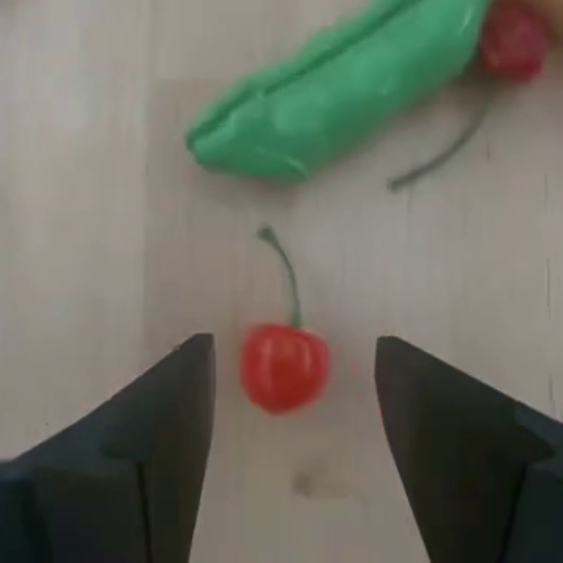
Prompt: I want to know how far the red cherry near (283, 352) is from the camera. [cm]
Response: Approximately 13.7 centimetres

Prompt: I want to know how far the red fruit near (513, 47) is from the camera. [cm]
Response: Approximately 13.8 centimetres

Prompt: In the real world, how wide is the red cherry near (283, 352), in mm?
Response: Approximately 24 millimetres

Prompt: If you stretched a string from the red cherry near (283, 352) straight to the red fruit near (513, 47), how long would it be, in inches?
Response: Approximately 4.2 inches

